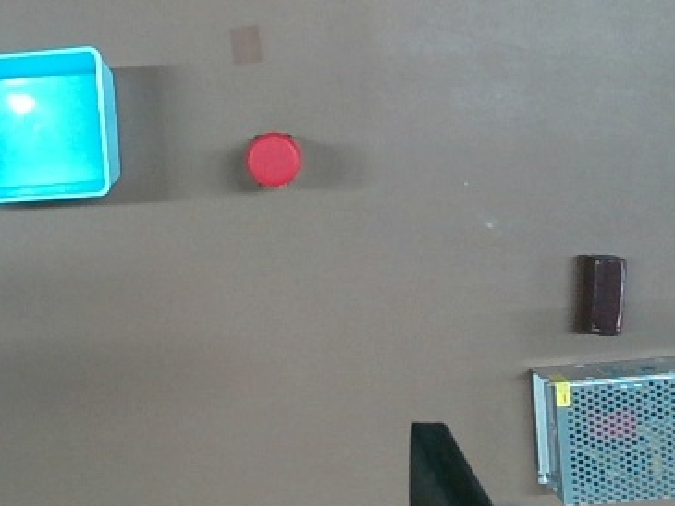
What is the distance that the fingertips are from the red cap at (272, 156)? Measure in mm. 356
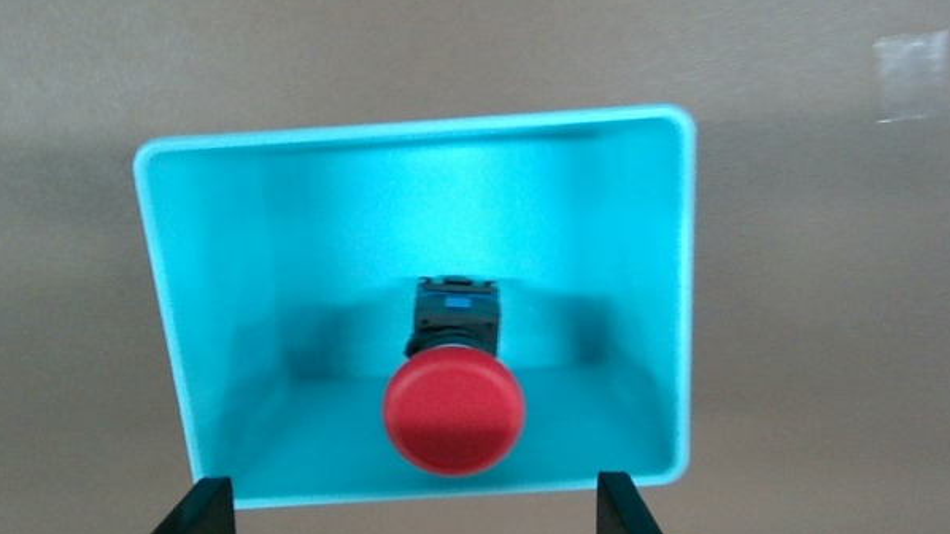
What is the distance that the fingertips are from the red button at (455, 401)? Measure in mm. 25
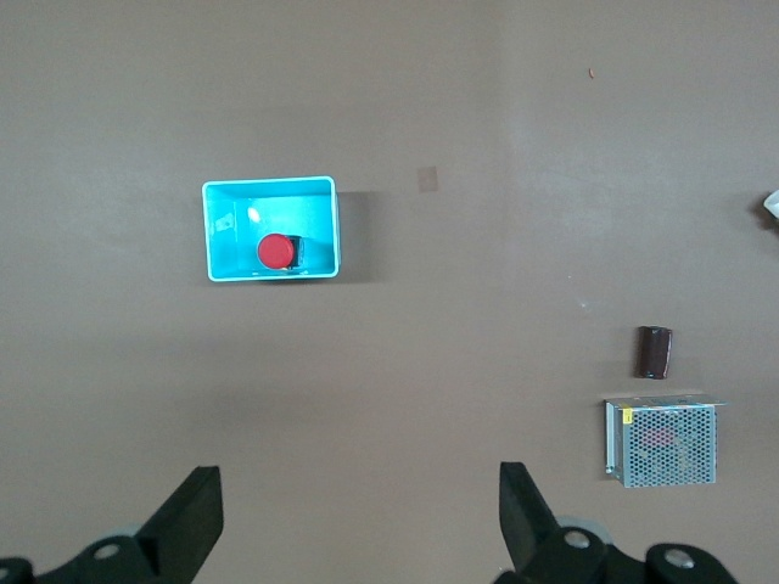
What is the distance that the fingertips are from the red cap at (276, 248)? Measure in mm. 379
